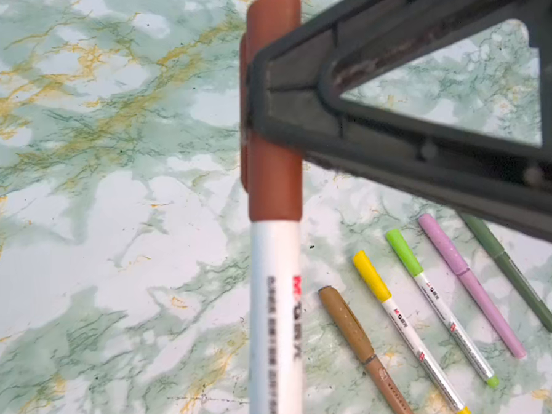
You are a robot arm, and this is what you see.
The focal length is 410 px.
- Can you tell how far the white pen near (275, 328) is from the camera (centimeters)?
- 7.8 centimeters
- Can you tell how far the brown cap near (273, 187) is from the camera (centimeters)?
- 8.1 centimeters
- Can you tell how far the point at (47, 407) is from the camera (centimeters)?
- 23.6 centimeters
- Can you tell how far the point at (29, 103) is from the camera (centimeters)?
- 31.4 centimeters
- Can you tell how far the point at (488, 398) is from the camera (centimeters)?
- 32.7 centimeters
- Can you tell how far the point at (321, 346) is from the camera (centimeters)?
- 30.4 centimeters
